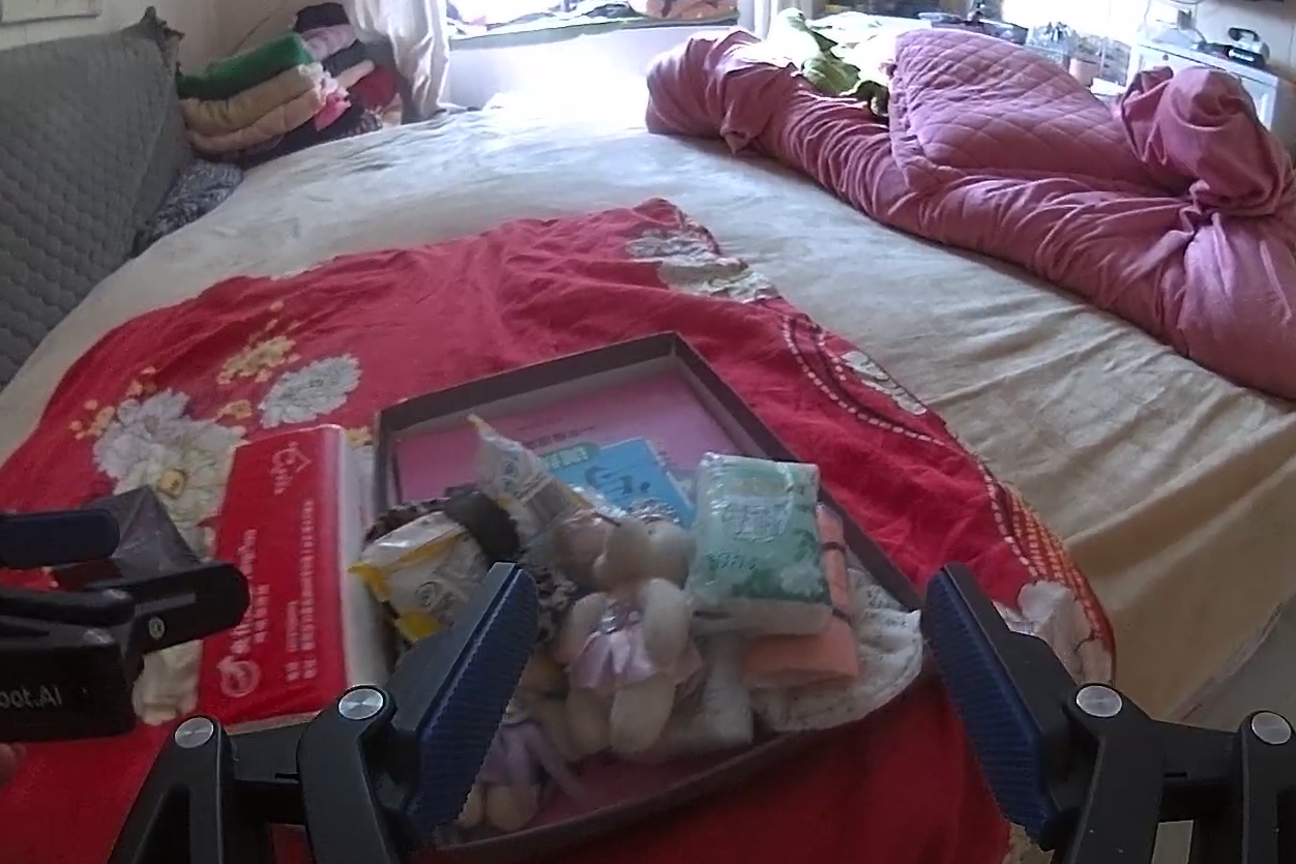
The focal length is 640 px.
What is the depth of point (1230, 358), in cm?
47.9
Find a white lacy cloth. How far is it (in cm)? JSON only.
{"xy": [880, 653], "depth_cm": 23.4}
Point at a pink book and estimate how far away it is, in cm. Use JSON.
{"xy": [637, 425], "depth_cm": 42.5}
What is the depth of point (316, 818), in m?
0.051
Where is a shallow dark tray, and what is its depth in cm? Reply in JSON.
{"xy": [718, 398], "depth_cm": 42.7}
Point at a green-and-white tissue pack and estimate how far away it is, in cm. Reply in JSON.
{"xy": [756, 529], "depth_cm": 23.5}
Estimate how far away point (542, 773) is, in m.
0.209
